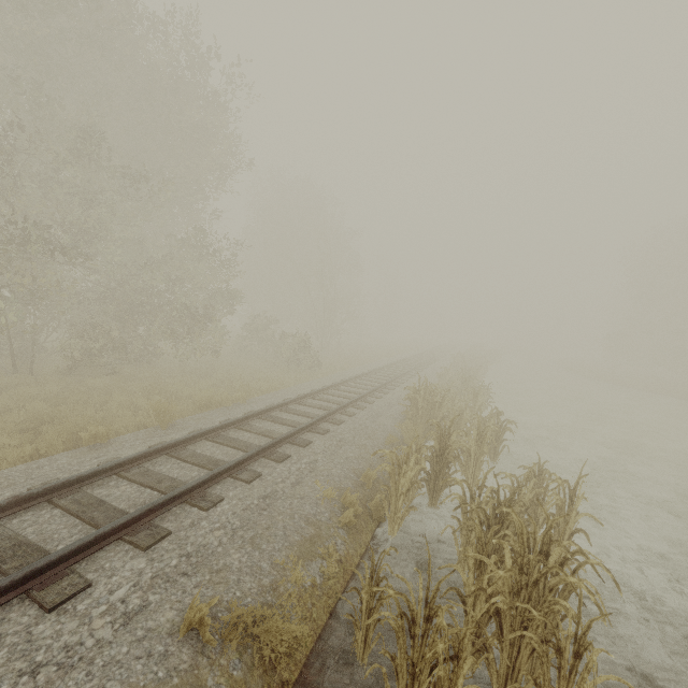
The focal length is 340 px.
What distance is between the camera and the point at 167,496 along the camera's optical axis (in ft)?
16.4

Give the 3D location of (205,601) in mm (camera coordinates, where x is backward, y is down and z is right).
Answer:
(-3770, 2821, -1514)

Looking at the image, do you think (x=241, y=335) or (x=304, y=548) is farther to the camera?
(x=241, y=335)

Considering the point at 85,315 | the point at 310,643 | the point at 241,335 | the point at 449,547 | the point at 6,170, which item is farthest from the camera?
the point at 241,335

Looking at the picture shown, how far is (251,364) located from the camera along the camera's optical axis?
63.3ft

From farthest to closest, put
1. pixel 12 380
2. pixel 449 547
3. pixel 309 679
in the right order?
1. pixel 12 380
2. pixel 449 547
3. pixel 309 679

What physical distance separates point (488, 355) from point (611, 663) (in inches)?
1377

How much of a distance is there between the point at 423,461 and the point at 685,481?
33.3ft

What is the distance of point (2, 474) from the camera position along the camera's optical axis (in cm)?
577

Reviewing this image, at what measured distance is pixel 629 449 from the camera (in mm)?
13586

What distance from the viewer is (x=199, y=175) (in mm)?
16453

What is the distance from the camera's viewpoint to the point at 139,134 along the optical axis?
17.0m

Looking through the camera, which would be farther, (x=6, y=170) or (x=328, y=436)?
(x=6, y=170)

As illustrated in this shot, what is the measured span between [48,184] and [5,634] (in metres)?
13.7

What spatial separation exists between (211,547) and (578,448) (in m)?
13.6

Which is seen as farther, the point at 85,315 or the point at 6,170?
the point at 85,315

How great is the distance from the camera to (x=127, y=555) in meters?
4.11

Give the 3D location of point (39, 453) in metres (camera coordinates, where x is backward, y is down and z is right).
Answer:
(-7.47, 2.37, -6.62)

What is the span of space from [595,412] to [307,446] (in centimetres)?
1978

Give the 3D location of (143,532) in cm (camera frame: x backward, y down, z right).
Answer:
(-444, 244, -259)

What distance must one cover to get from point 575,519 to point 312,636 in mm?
4281

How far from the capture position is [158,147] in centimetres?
1602

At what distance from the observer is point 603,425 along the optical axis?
17.2 m
